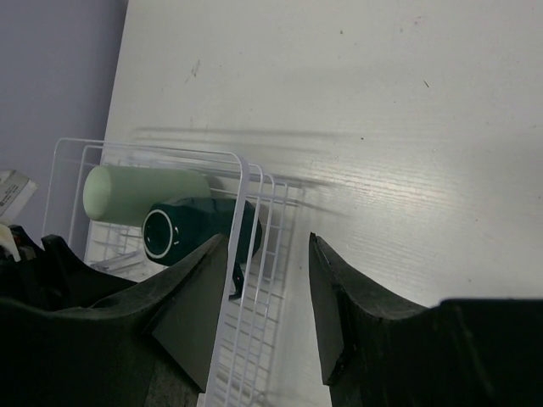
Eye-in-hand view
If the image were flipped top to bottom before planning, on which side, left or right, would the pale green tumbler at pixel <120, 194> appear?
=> left
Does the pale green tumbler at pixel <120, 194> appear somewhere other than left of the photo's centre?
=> no
